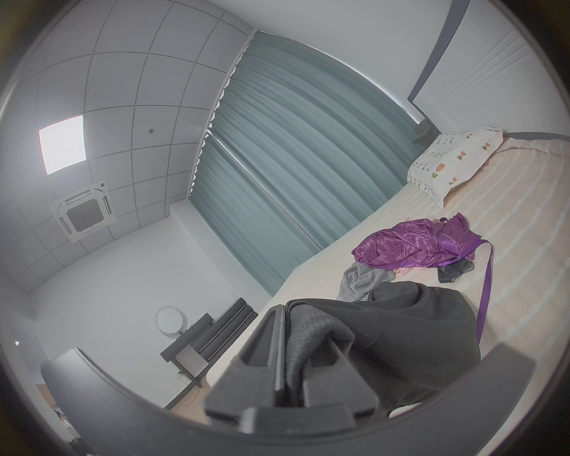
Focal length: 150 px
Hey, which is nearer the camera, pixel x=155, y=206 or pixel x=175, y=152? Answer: Pixel x=175, y=152
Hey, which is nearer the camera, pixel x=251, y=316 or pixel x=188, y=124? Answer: Pixel x=188, y=124
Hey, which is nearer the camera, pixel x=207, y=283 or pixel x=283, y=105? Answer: Pixel x=283, y=105
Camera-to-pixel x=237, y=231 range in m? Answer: Roughly 2.62 m
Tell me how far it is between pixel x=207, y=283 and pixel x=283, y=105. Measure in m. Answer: Roughly 3.09 m
